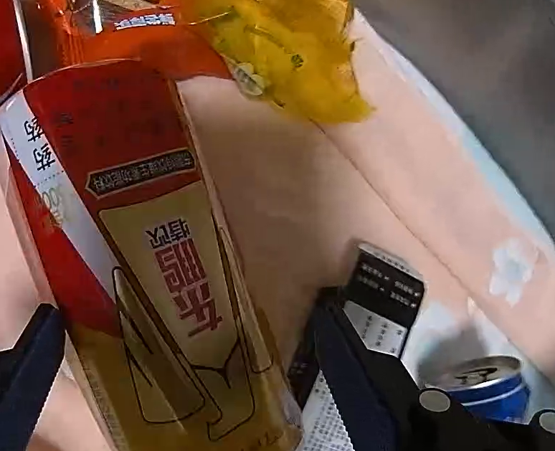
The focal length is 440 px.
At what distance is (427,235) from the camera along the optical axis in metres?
0.244

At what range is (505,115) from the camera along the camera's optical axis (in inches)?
9.73

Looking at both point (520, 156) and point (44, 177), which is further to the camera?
point (520, 156)

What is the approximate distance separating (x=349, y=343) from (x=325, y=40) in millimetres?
123

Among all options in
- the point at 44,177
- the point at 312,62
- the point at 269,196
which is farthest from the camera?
the point at 269,196

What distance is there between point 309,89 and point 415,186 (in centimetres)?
9.1

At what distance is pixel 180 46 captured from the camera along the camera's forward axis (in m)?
0.167

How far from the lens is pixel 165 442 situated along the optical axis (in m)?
0.107

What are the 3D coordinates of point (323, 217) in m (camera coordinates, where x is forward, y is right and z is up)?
(0.222, 0.023, 0.004)

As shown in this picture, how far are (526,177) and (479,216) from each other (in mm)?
59

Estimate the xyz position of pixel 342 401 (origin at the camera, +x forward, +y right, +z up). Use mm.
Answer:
(99, 17, -42)

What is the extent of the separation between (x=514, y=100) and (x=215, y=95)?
0.180 m

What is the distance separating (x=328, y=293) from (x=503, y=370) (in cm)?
10.9

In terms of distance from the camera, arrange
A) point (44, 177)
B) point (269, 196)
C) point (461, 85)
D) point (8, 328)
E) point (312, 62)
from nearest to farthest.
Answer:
point (44, 177)
point (8, 328)
point (312, 62)
point (269, 196)
point (461, 85)

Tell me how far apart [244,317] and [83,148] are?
0.212 feet

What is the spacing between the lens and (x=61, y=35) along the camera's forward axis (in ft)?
0.483

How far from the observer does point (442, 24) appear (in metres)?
0.224

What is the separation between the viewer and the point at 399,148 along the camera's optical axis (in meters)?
0.236

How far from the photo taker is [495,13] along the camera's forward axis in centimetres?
20.0

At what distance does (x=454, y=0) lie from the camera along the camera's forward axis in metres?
0.208

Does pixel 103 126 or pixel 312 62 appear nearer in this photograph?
pixel 103 126

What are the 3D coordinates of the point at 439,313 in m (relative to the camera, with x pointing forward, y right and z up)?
(0.247, 0.097, -0.052)

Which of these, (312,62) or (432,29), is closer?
(312,62)
